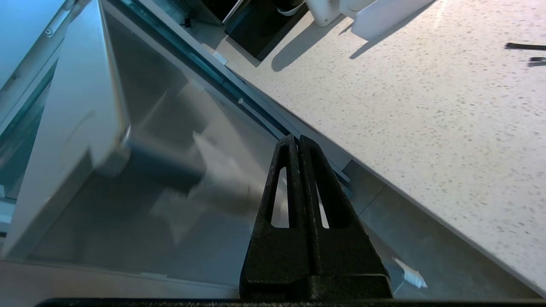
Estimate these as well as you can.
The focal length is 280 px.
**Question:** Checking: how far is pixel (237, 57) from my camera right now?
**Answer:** Maybe 79.3 cm.

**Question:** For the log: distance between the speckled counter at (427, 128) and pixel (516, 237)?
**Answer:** ~15.2 cm

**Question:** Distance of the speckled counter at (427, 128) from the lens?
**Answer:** Estimated at 35.4 cm.

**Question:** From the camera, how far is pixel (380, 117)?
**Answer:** It's roughly 40.7 cm from the lens.

